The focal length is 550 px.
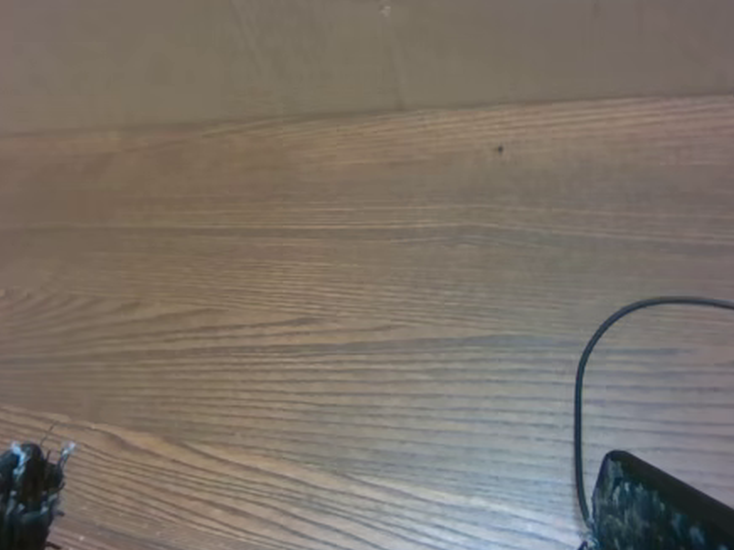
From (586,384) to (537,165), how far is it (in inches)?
8.23

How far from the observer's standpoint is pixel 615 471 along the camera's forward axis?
0.304ft

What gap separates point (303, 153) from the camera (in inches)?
22.95

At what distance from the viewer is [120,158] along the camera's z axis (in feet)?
2.170

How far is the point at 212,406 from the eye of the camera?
43.5 centimetres

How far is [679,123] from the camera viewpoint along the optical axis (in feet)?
1.605

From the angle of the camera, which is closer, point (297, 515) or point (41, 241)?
point (297, 515)

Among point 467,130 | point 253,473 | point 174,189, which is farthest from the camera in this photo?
point 174,189

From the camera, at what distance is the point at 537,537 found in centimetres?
33.5

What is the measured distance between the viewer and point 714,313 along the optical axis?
0.389m

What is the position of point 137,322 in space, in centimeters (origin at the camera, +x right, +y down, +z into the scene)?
(-21.8, 4.5, 50.4)

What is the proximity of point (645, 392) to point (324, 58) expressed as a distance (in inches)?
16.39

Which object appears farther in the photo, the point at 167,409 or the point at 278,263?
the point at 278,263

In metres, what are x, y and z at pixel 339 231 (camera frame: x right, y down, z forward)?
(-0.027, -0.041, 0.511)

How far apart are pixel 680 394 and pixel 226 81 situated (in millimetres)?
522

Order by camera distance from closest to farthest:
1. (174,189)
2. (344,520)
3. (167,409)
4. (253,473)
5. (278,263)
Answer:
1. (344,520)
2. (253,473)
3. (167,409)
4. (278,263)
5. (174,189)

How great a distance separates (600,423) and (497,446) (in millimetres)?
67

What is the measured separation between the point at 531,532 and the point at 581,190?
0.910 feet

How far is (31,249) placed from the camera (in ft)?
1.977

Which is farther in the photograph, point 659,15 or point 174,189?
point 174,189

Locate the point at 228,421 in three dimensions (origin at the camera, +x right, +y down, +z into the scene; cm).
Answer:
(-11.0, 11.6, 42.5)

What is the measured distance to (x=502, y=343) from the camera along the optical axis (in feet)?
1.348

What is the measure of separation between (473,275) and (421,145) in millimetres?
165
